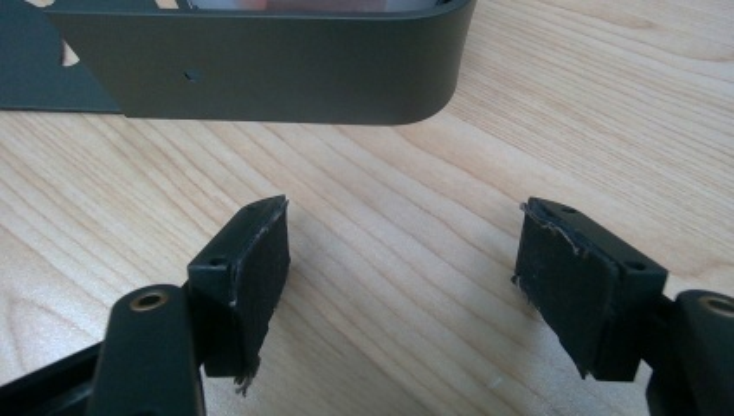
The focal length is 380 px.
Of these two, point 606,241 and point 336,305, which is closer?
point 606,241

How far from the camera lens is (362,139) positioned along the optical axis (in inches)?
5.07

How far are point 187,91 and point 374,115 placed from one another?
6.1 cm

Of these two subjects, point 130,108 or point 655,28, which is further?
point 655,28

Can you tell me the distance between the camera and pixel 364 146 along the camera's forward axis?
0.418ft

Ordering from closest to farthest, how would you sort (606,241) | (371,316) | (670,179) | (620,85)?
1. (606,241)
2. (371,316)
3. (670,179)
4. (620,85)

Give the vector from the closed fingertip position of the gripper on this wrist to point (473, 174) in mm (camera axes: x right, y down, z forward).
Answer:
(26, -17, 9)

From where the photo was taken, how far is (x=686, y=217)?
114 millimetres

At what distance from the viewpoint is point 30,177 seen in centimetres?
12.2

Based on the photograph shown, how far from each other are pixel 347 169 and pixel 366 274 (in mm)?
36

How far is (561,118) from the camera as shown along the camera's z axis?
0.13m

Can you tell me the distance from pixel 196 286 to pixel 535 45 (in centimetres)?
15.5

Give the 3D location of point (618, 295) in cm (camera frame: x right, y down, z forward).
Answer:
(4.2, 1.5, 6.2)

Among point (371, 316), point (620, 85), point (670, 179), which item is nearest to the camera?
point (371, 316)

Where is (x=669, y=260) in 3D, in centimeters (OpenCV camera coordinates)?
(8.7, 1.5, 10.7)

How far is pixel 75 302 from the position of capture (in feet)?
0.34

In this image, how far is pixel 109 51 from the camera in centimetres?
10.8

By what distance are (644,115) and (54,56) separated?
0.738 feet

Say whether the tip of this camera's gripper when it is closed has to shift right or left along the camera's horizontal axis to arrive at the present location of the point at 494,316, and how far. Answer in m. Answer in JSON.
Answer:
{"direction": "right", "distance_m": 0.025}

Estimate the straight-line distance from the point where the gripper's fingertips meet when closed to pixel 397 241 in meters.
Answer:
0.004

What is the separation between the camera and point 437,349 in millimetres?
96

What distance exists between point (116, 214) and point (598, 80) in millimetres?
175

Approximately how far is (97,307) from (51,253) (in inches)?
0.97

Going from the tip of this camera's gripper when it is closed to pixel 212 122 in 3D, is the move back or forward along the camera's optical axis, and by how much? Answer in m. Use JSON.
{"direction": "forward", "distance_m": 0.020}

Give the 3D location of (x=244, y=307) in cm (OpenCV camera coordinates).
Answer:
(-1.9, 1.6, 6.0)

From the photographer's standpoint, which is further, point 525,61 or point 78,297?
point 525,61

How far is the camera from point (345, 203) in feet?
0.38
